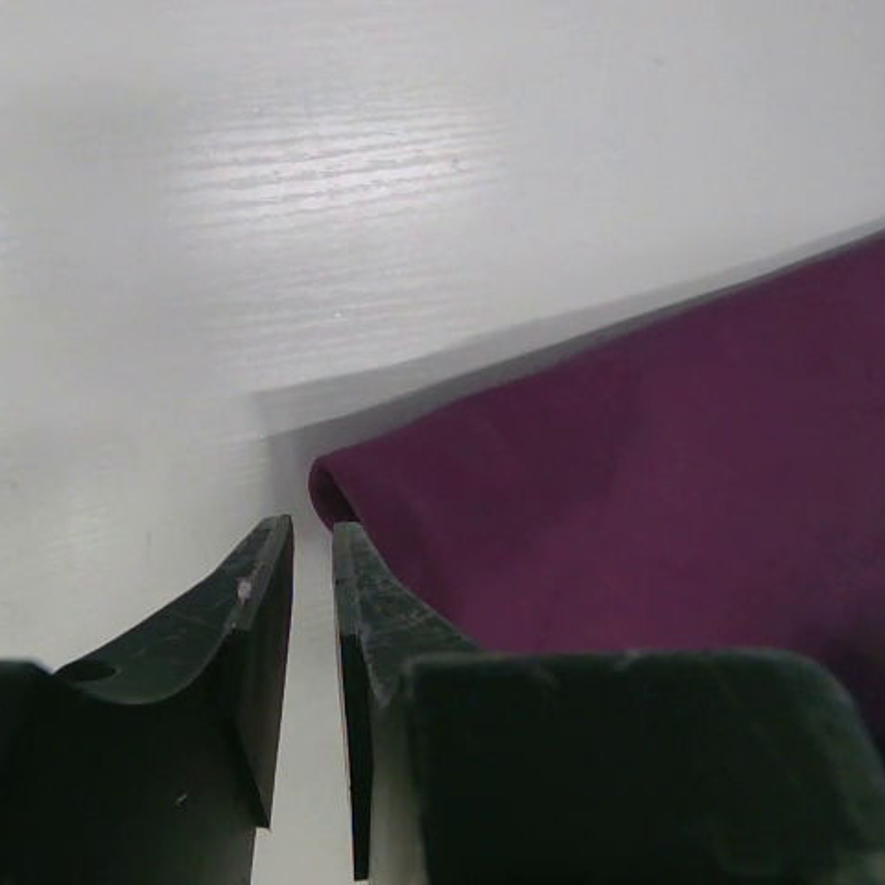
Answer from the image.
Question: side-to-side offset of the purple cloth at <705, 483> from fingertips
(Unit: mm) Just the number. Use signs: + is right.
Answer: 167

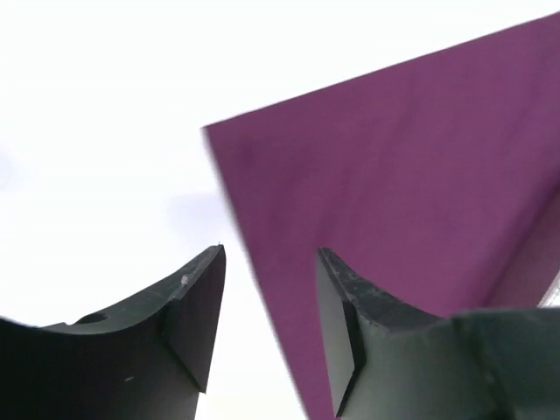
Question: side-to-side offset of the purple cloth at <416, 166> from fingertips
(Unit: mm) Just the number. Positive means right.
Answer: 101

